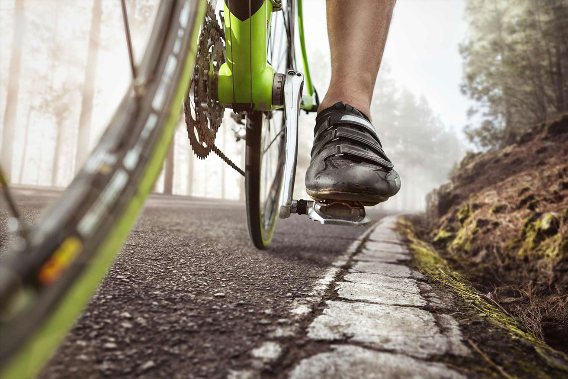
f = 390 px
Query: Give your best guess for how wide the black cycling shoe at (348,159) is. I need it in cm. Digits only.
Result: 10.6
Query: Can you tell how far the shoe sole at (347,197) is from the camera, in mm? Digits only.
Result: 472
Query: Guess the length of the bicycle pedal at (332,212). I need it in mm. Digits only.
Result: 100
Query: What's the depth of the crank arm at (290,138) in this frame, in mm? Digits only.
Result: 529
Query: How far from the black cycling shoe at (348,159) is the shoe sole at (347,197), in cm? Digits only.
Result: 5.1
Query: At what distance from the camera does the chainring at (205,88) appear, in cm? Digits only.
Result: 49.8
